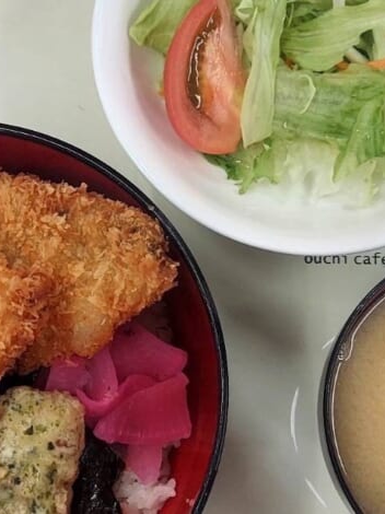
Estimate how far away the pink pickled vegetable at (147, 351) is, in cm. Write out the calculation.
Edges: (109, 353), (186, 353)
Physical size ≈ 2.6 cm
Size in pixels = 186 - 109 = 77 px
Focal length ≈ 740 px
Distance from the camera = focal length * physical size / size in pixels = 740 * 2.6 / 77 = 25.0 cm
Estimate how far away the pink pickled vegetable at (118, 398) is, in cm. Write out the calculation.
Edges: (87, 424), (155, 379)
Physical size ≈ 2.6 cm
Size in pixels = sqrt((155 - 87)^2 + (424 - 379)^2) = 82 px
Distance from the camera = focal length * physical size / size in pixels = 740 * 2.6 / 82 = 23.5 cm
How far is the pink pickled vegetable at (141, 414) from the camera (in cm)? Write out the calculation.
Edges: (93, 432), (187, 404)
Physical size ≈ 3.2 cm
Size in pixels = sqrt((187 - 93)^2 + (432 - 404)^2) = 98 px
Distance from the camera = focal length * physical size / size in pixels = 740 * 3.2 / 98 = 24.2 cm
